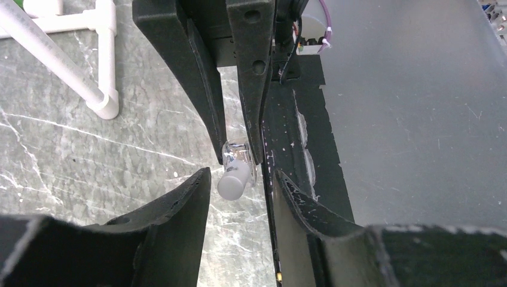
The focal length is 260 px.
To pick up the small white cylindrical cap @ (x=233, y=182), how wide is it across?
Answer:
About 1.5 cm
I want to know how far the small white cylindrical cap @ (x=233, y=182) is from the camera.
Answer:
About 15.0 cm
